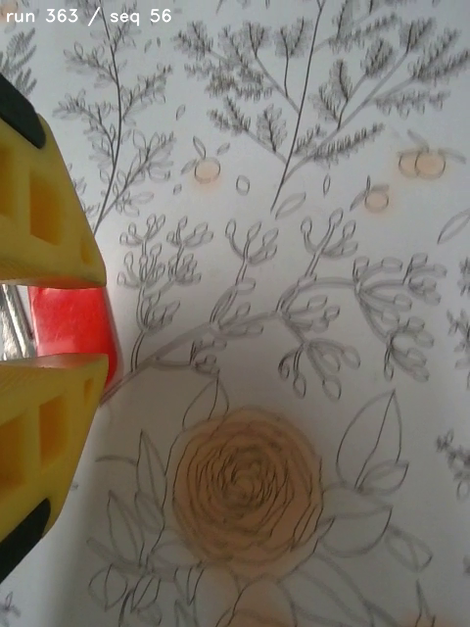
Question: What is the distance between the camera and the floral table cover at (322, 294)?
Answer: Close to 10.9 centimetres.

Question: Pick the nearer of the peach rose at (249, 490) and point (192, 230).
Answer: The peach rose at (249, 490).

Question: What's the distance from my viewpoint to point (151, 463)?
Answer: That's 10.2 centimetres.

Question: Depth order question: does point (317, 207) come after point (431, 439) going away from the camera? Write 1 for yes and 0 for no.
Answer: 1

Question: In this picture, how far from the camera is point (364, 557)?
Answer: The camera is 8.9 centimetres from point (364, 557).

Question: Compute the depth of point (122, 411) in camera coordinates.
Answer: Around 10.7 centimetres.

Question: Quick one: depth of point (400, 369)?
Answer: 10.0 centimetres, roughly.

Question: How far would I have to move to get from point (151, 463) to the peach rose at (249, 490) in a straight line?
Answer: Just about 2.7 centimetres.

